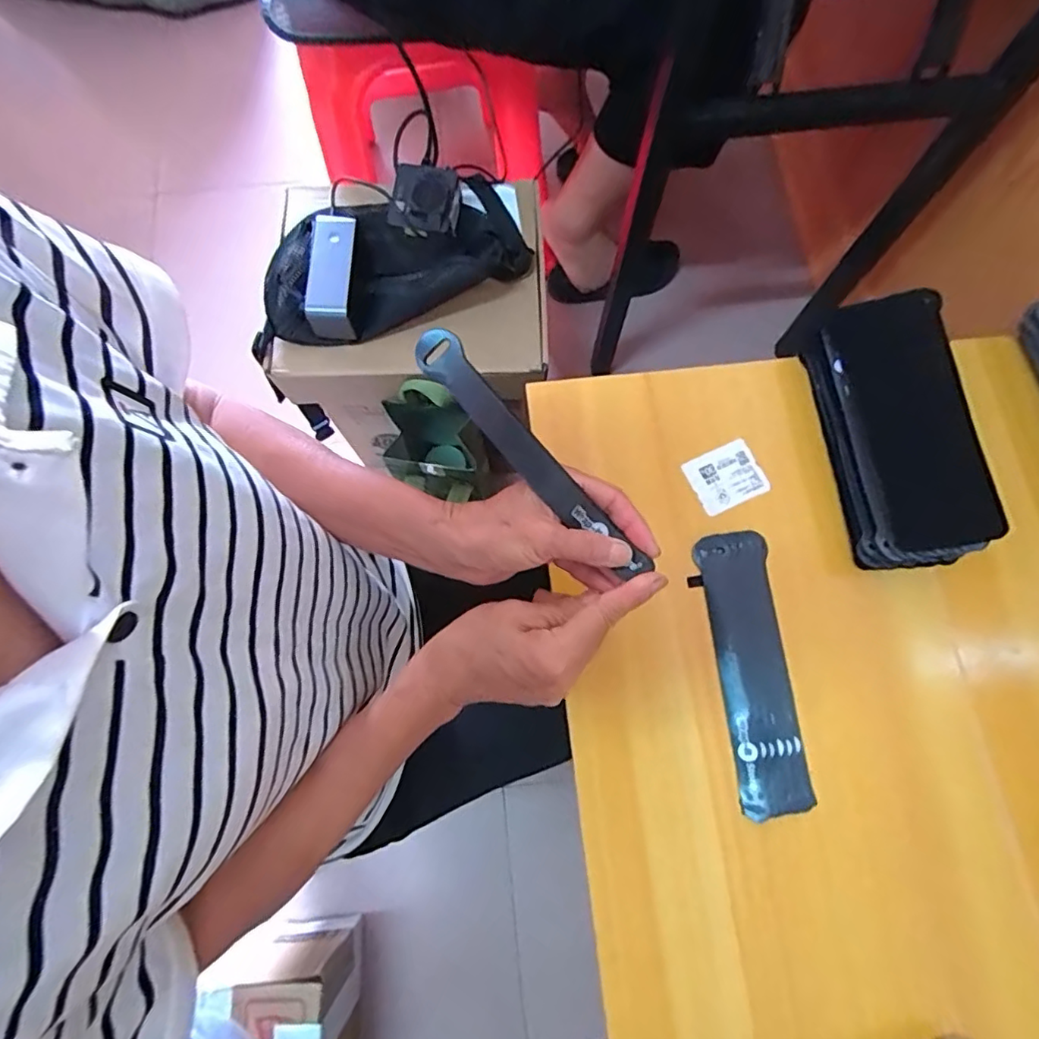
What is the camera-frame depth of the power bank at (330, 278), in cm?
63.2
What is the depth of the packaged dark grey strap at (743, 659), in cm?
41.5
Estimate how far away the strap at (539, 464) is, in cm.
33.5
